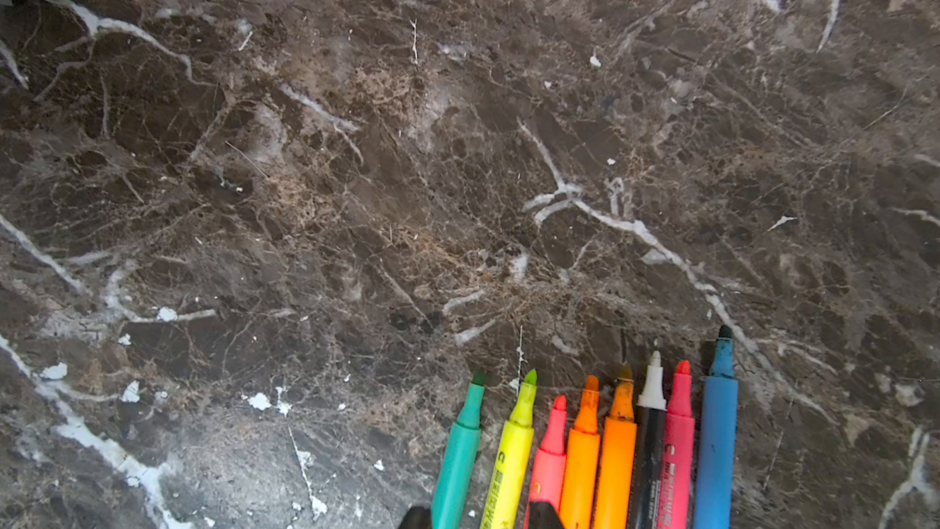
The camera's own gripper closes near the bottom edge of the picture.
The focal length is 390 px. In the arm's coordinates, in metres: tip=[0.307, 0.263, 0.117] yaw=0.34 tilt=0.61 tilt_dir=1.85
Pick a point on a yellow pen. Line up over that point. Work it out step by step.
Yellow pen: at (509, 471)
Going straight down, the gripper lands at: (472, 448)
Offset right in the picture ~ 0.018 m
Offset up in the picture ~ -0.011 m
Picture right, in the arm's axes = (cos(yaw), sin(yaw)) = (cos(0.34), sin(0.34)) = (0.943, 0.333)
Picture up, in the arm's axes = (-sin(yaw), cos(yaw)) = (-0.333, 0.943)
Move = offset right * picture right + offset up * picture up = 0.018 * (0.943, 0.333) + (-0.011) * (-0.333, 0.943) = (0.021, -0.004) m
Target = tip + move = (0.307, 0.263) + (0.021, -0.004) = (0.328, 0.259) m
Distance to move = sqrt(0.021**2 + (-0.004)**2) = 0.021 m
Lined up before moving (within 0.02 m)? 0.021 >= 0.02, so no
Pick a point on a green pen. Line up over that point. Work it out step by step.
Green pen: at (452, 488)
Going straight down, the gripper lands at: (472, 448)
Offset right in the picture ~ -0.009 m
Offset up in the picture ~ -0.018 m
Picture right, in the arm's axes = (cos(yaw), sin(yaw)) = (cos(0.34), sin(0.34)) = (0.943, 0.333)
Picture up, in the arm's axes = (-sin(yaw), cos(yaw)) = (-0.333, 0.943)
Move = offset right * picture right + offset up * picture up = -0.009 * (0.943, 0.333) + (-0.018) * (-0.333, 0.943) = (-0.002, -0.020) m
Target = tip + move = (0.307, 0.263) + (-0.002, -0.020) = (0.305, 0.243) m
Distance to move = sqrt((-0.002)**2 + (-0.020)**2) = 0.02010 m
Lined up before moving (within 0.02 m)? 0.02010 >= 0.02, so no
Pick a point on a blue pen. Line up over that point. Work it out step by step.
Blue pen: at (721, 387)
Going straight down, the gripper lands at: (472, 448)
Offset right in the picture ~ 0.126 m
Offset up in the picture ~ 0.027 m
Picture right, in the arm's axes = (cos(yaw), sin(yaw)) = (cos(0.34), sin(0.34)) = (0.943, 0.333)
Picture up, in the arm's axes = (-sin(yaw), cos(yaw)) = (-0.333, 0.943)
Move = offset right * picture right + offset up * picture up = 0.126 * (0.943, 0.333) + 0.027 * (-0.333, 0.943) = (0.110, 0.067) m
Target = tip + move = (0.307, 0.263) + (0.110, 0.067) = (0.417, 0.330) m
Distance to move = sqrt(0.110**2 + 0.067**2) = 0.129 m
Lined up before moving (within 0.02 m)? 0.129 >= 0.02, so no
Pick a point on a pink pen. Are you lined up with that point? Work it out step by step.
Pink pen: at (548, 471)
Going straight down, the gripper lands at: (472, 448)
Offset right in the picture ~ 0.036 m
Offset up in the picture ~ -0.011 m
Picture right, in the arm's axes = (cos(yaw), sin(yaw)) = (cos(0.34), sin(0.34)) = (0.943, 0.333)
Picture up, in the arm's axes = (-sin(yaw), cos(yaw)) = (-0.333, 0.943)
Move = offset right * picture right + offset up * picture up = 0.036 * (0.943, 0.333) + (-0.011) * (-0.333, 0.943) = (0.038, 0.002) m
Target = tip + move = (0.307, 0.263) + (0.038, 0.002) = (0.345, 0.265) m
Distance to move = sqrt(0.038**2 + 0.002**2) = 0.038 m
Lined up (within 0.02 m)? 0.038 >= 0.02, so no
